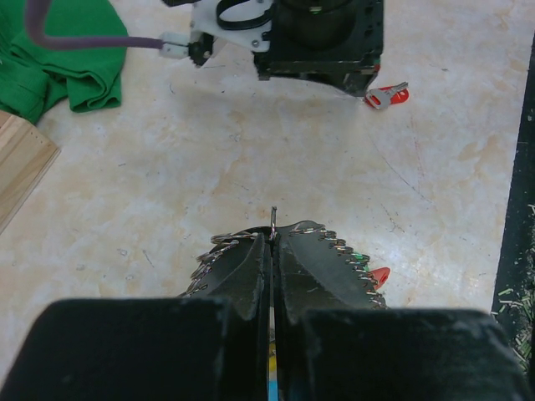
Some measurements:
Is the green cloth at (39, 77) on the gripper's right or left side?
left
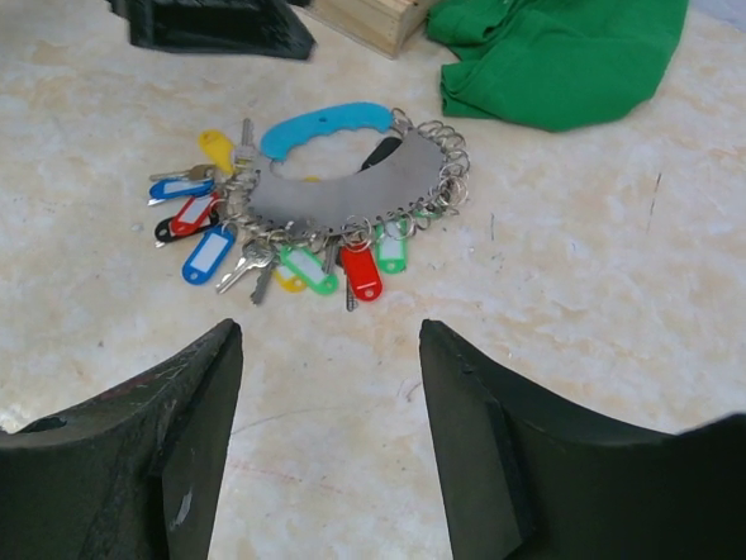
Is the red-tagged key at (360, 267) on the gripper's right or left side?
right
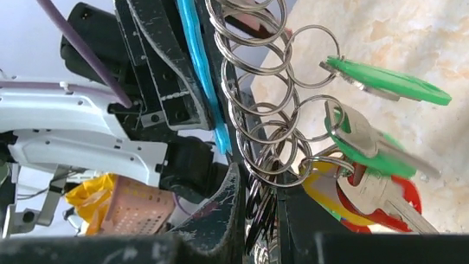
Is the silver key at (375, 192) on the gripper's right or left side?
right
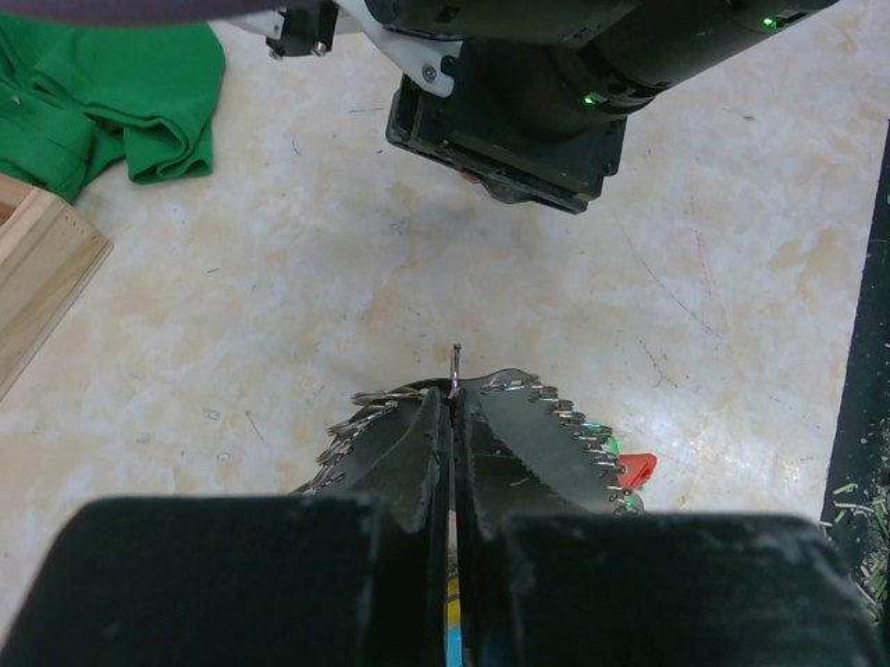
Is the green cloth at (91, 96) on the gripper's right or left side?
left
